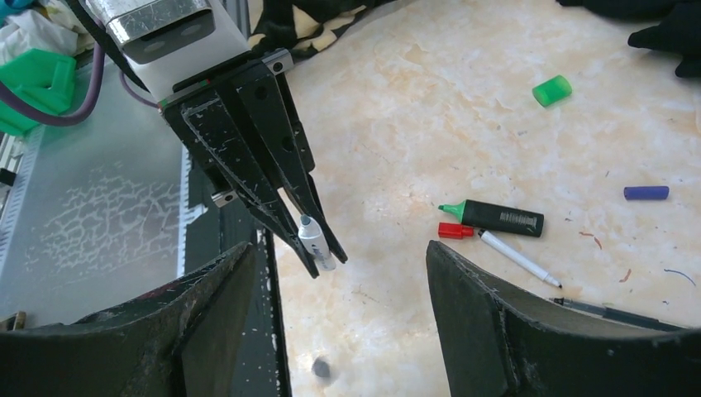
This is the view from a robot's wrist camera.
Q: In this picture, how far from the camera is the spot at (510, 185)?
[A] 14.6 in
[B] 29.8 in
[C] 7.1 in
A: A
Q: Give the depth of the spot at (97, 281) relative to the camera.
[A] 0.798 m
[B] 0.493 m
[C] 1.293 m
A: B
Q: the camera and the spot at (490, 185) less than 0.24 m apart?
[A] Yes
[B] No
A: B
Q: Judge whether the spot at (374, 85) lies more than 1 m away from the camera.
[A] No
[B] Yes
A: A
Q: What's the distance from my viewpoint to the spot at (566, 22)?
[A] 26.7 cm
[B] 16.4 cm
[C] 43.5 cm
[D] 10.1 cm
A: C
